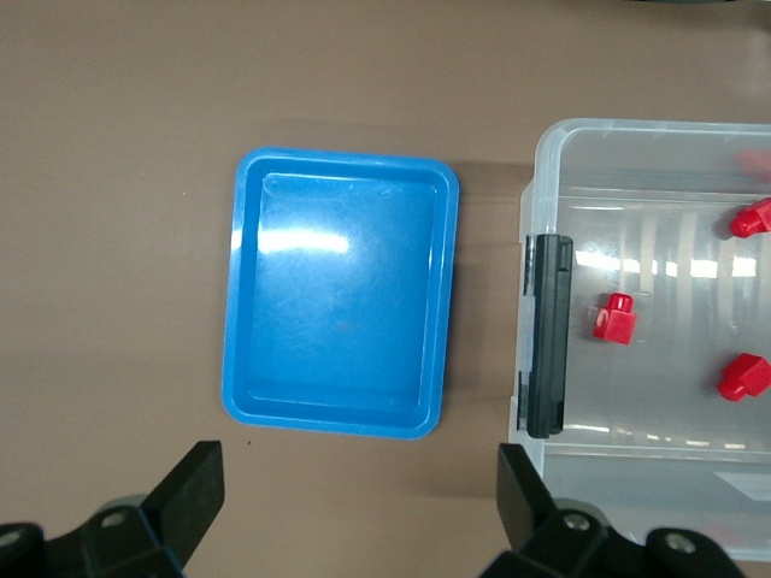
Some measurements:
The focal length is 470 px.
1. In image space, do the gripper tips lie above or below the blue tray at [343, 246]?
below
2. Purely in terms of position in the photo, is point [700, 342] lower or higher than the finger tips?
higher
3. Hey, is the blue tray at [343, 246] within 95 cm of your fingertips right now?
yep
